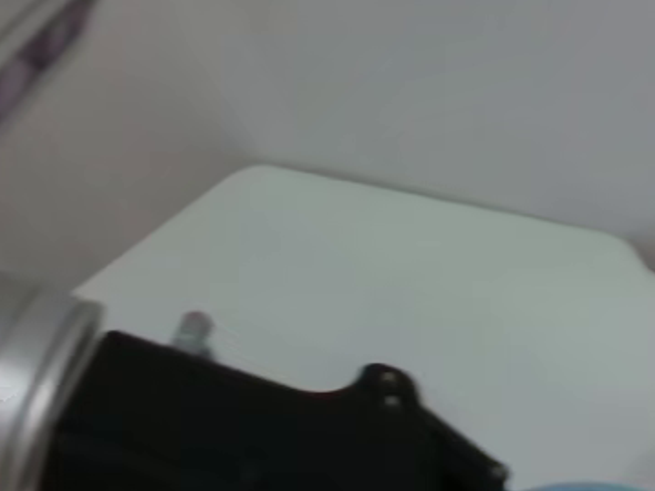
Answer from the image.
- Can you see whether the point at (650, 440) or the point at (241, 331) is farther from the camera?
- the point at (241, 331)
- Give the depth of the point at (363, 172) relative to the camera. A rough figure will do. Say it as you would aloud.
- seven hundred thirty-seven millimetres
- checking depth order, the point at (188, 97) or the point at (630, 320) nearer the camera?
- the point at (630, 320)
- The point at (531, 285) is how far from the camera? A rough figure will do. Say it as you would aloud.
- five hundred ninety millimetres
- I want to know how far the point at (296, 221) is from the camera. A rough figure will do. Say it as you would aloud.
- seven hundred fifty-one millimetres
